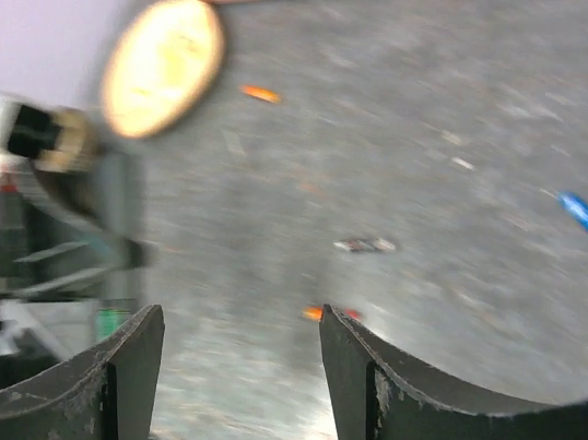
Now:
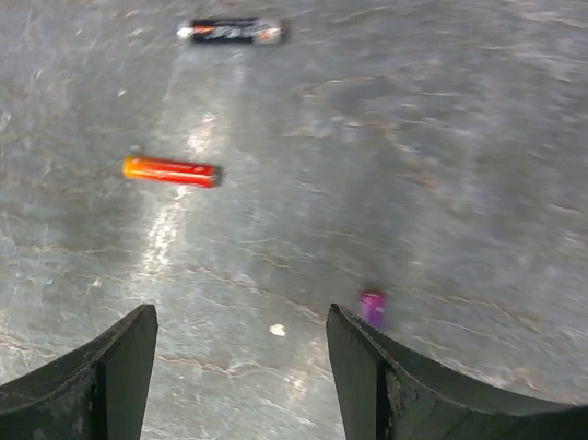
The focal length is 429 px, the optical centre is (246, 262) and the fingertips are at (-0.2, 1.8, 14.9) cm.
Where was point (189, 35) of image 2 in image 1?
[345, 247]
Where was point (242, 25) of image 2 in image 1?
[372, 242]
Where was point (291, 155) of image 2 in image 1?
[404, 306]
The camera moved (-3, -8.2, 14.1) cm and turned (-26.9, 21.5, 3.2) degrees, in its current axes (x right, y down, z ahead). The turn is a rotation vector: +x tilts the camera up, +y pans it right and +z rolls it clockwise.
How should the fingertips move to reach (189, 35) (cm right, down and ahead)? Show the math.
Same point in image 1: (345, 247)
Lens distortion: small, but the shift is too small to rely on once the turn is undone
Depth ≈ 18.1 cm
Right of the camera = (x - centre x) * depth / focal length = (189 - 246) * 18.1 / 429 = -2.4 cm
Down from the camera = (y - centre y) * depth / focal length = (35 - 262) * 18.1 / 429 = -9.6 cm
Offset = (right, down, depth) - fingertips = (-2.4, -9.6, 18.1) - (-0.2, 1.8, 14.9) = (-2.2, -11.4, 3.2) cm
Would the fingertips close on that exact spot? no
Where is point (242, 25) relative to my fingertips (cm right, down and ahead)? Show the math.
Same point in image 1: (372, 242)
Lens distortion: small
Corrected for the turn = (372, 242) rotated by (26.9, -21.5, -3.2) degrees = (203, 18)
Shift in x = 203 - 242 = -39 px
Pixels from centre = 203 - 246 = -43 px
Depth = (focal length * move right - pixels from centre * move ahead) / shift = (429 * (-3) - (-43) * 14.1) / (-39) = (-1287 - (-606.3)) / (-39) = -680.7 / (-39) = 17.5 cm
Right of the camera = (x - centre x) * depth / focal length = (242 - 246) * 17.5 / 429 = -0.2 cm
Down from the camera = (y - centre y) * depth / focal length = (25 - 262) * 17.5 / 429 = -9.7 cm
Offset = (right, down, depth) - fingertips = (-0.2, -9.7, 17.5) - (-0.2, 1.8, 14.9) = (0.0, -11.5, 2.6) cm
Would the fingertips close on that exact spot? no
